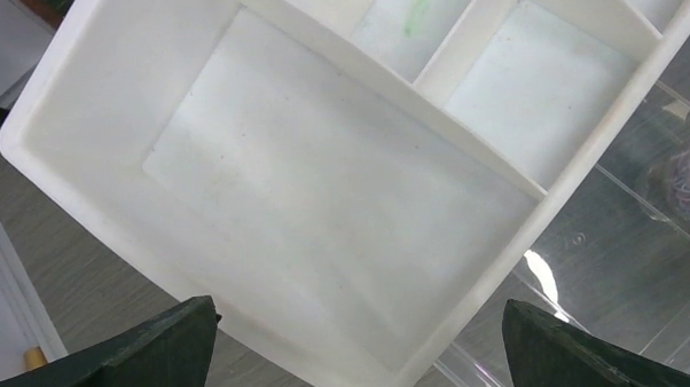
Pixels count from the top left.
sideways move needed to align with the white tray @ (320, 145)? It comes to 0.015 meters left.
What is the forward (approach-axis) distance from the jaw tips to the white tray @ (320, 145)? Roughly 0.082 meters ahead of the tips.
